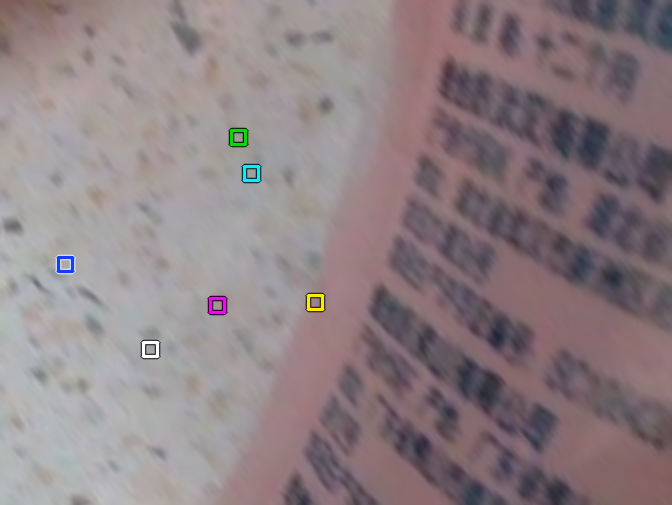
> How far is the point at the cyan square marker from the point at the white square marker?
Around 27 millimeters, point to point.
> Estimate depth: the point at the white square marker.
130 millimeters from the camera.
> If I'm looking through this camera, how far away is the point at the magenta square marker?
Roughly 126 millimeters from the viewpoint.
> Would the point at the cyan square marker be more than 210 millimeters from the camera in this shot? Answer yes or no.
no
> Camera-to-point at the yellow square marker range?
It's 118 millimeters away.
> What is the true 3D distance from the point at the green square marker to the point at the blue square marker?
About 29 millimeters.
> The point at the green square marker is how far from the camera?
I'd say 122 millimeters.
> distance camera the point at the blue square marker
132 millimeters or so.
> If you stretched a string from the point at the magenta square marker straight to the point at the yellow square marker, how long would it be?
Somewhere around 14 millimeters.
